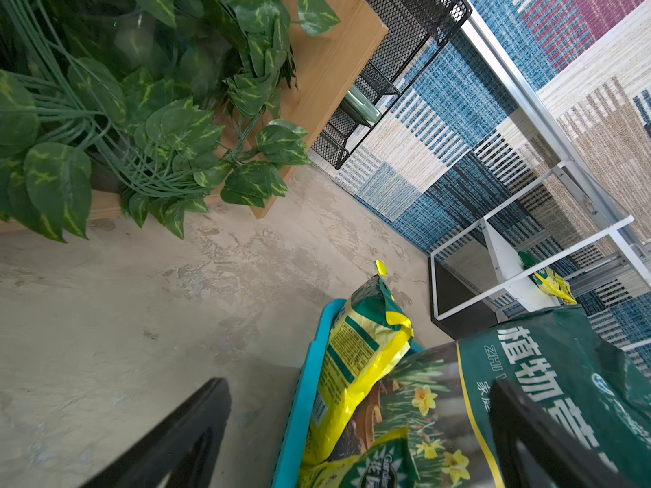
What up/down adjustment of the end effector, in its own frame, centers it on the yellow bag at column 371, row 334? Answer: Down 3.6 inches
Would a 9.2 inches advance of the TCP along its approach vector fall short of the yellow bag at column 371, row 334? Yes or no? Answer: No
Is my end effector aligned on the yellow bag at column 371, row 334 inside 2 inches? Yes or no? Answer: No
